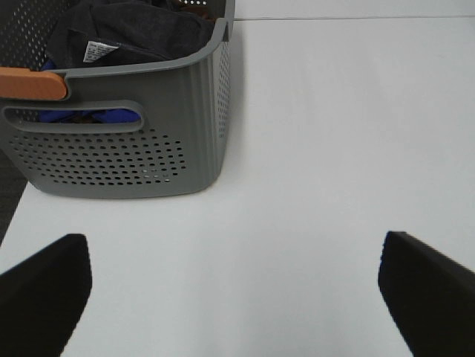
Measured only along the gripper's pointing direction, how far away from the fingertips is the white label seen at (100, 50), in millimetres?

Roughly 345 millimetres.

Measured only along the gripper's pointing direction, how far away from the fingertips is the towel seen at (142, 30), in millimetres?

Roughly 413 millimetres.

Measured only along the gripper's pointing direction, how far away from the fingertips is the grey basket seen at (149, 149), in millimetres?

Roughly 245 millimetres.

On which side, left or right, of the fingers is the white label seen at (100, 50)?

Left.

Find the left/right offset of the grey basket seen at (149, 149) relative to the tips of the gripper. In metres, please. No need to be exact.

0.08 metres left.

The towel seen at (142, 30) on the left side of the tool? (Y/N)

Y.

